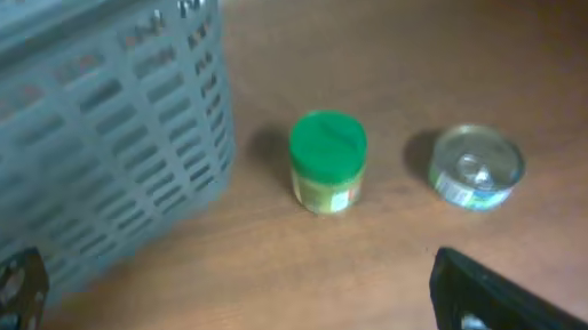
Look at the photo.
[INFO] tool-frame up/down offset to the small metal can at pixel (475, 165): Down: 10 centimeters
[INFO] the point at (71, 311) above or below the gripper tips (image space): Below
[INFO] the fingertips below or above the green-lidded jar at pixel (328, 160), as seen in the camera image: Below
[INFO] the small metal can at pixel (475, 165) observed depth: 34 centimeters
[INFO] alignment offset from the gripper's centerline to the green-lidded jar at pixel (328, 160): Right: 7 centimeters; down: 8 centimeters
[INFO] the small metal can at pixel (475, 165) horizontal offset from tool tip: Right: 22 centimeters
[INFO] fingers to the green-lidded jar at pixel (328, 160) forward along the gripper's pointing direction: 20 centimeters
